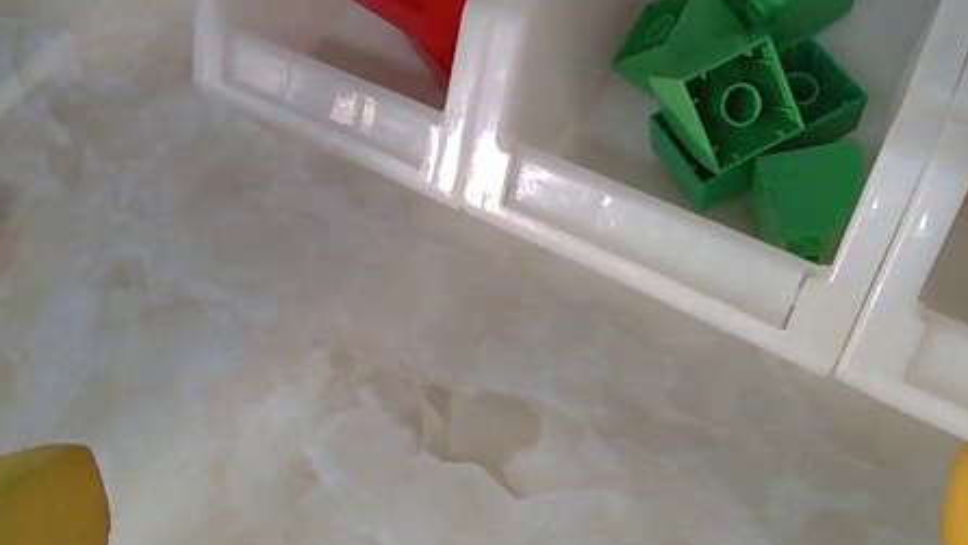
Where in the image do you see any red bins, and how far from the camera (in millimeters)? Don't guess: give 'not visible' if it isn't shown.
not visible
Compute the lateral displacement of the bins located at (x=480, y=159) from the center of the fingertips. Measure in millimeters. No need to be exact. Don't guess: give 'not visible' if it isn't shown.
Left 12 millimeters
